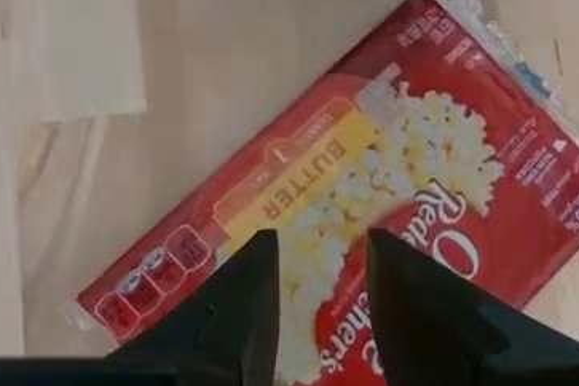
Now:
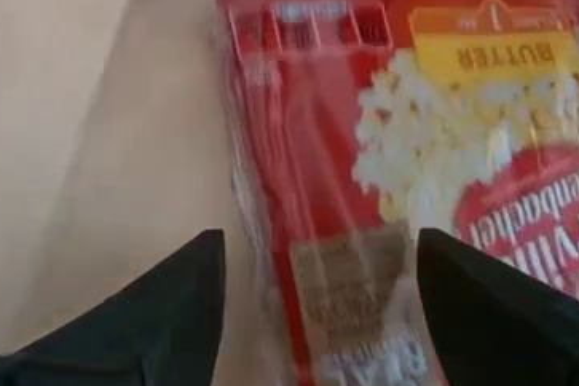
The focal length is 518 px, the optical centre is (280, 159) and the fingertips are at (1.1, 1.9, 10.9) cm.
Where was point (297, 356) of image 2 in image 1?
out of view
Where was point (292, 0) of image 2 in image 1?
[127, 275]
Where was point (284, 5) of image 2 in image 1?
[123, 282]
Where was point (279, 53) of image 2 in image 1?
[139, 317]
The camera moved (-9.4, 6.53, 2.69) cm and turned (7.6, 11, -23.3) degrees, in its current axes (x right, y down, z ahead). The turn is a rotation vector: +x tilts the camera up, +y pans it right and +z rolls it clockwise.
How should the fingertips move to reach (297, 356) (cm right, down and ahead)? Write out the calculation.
In image 1: out of view, so can't triangulate
Estimated depth: about 10.0 cm
Right of the camera = (x - centre x) * depth / focal length = (297 - 280) * 10.0 / 518 = 0.3 cm
Down from the camera = (y - centre y) * depth / focal length = (356 - 159) * 10.0 / 518 = 3.8 cm
Offset = (right, down, depth) - fingertips = (0.3, 3.8, 10.0) - (1.1, 1.9, 10.9) = (-0.8, 1.9, -0.9) cm
Is that point where the fingertips would close? maybe
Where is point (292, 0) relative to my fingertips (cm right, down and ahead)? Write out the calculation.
In image 1: (127, 275)
Lens distortion: small
Without the rotation = (127, 275) rotated by (-7.6, -11, 23.3) degrees = (-48, 260)
Parallax in x = -48 - 292 = -340 px
Pixels from centre = -48 - 280 = -328 px
Depth = (focal length * move right - pixels from centre * move ahead) / parallax = (518 * (-9.4) - (-328) * 2.69) / (-340) = (-4869.2 - (-882.32)) / (-340) = -3986.88 / (-340) = 11.7 cm
Right of the camera = (x - centre x) * depth / focal length = (292 - 280) * 11.7 / 518 = 0.3 cm
Down from the camera = (y - centre y) * depth / focal length = (0 - 159) * 11.7 / 518 = -3.6 cm
Offset = (right, down, depth) - fingertips = (0.3, -3.6, 11.7) - (1.1, 1.9, 10.9) = (-0.8, -5.5, 0.8) cm
Is that point where the fingertips would close? no
